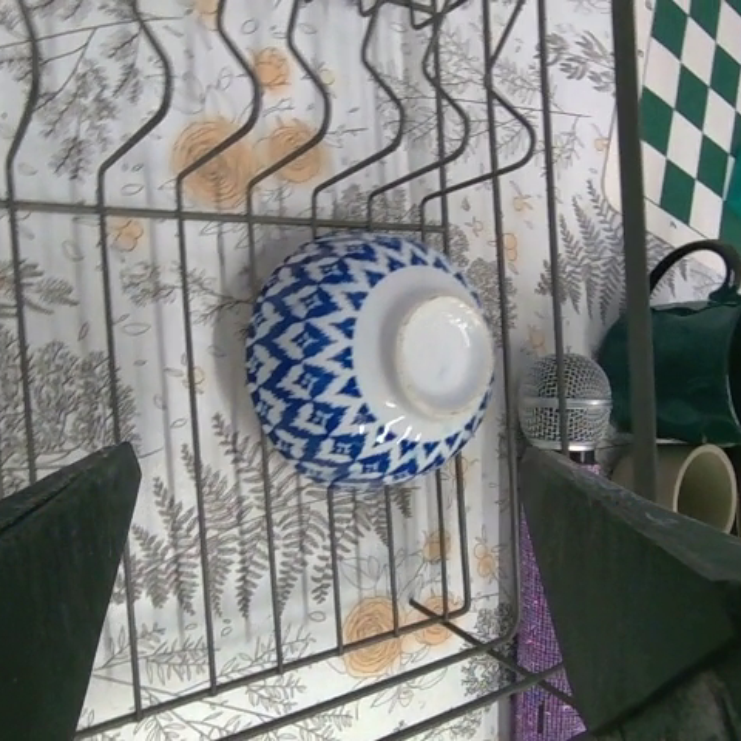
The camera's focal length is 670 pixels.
Which vertical direction in the image is the patterned bowl at (x=368, y=338) from the cup? Answer up or down.
Answer:
Up
Is the end effector offset to the right relative to the cup? Return a boolean.
Answer:
False
The patterned bowl at (x=368, y=338): which way does the cup have to move to get there, right or left?
Answer:
Left
hand right of the dark teal mug? Return a boolean.
Answer:
False
versus the cup, is the patterned bowl at (x=368, y=338) farther or closer in camera depth?
Answer:
Closer
in the photo, does the cup have to go down or up to get to the dark teal mug?
Answer:
Up
